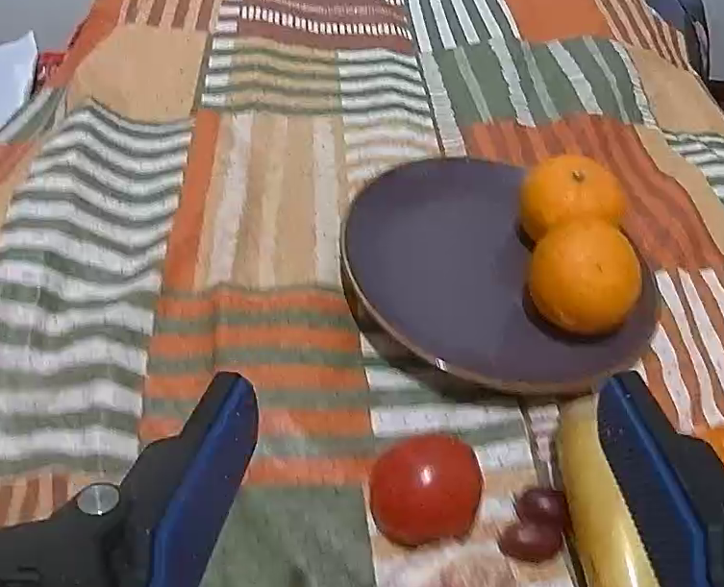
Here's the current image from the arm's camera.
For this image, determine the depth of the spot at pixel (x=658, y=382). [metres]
0.294

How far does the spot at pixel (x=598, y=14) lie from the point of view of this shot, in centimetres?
55.5

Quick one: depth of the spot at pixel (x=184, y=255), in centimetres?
33.6

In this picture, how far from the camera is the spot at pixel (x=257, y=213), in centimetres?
37.3

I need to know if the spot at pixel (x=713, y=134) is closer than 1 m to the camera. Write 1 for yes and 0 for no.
1

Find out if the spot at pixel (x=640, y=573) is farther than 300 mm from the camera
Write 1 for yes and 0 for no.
0

